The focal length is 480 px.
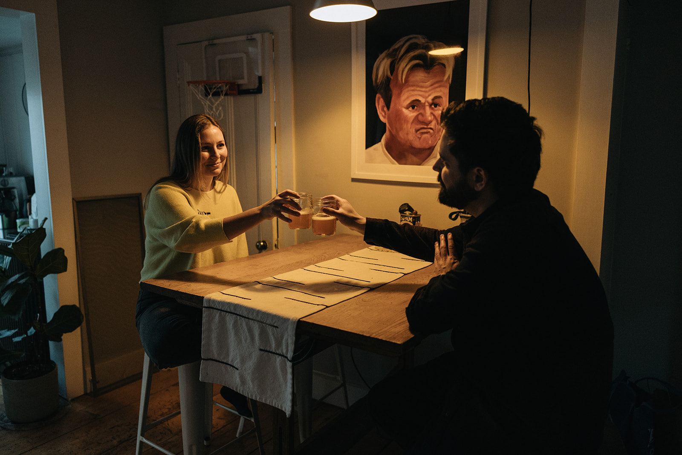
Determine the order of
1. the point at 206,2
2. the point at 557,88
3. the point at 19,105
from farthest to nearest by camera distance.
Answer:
the point at 19,105 > the point at 206,2 > the point at 557,88

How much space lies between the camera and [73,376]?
281cm

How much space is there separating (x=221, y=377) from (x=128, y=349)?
1943mm

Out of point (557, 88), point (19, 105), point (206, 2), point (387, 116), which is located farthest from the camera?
point (19, 105)

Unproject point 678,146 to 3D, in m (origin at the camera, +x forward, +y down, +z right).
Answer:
(2.16, -0.37, 1.52)

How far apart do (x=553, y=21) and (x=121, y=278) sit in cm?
281

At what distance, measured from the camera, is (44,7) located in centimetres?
256

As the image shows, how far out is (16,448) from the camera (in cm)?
230

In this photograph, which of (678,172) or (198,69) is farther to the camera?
(198,69)

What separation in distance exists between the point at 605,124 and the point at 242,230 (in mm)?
1519

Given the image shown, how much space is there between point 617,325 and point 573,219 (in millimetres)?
691

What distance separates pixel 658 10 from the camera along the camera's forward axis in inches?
83.9

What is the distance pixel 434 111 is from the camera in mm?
2328

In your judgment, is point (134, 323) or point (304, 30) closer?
point (304, 30)

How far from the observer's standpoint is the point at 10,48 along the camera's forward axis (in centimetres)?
394

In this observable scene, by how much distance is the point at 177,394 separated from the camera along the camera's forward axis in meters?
2.84

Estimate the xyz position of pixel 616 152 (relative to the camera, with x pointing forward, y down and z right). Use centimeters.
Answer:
(223, -35, 129)

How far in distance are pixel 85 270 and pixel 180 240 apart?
4.52ft

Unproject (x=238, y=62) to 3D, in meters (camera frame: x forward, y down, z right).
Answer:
(2.90, -1.00, -0.62)

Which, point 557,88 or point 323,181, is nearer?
point 557,88

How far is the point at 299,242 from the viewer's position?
2869 mm

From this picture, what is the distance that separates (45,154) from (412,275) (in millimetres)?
2140

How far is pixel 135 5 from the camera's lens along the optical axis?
3.06m
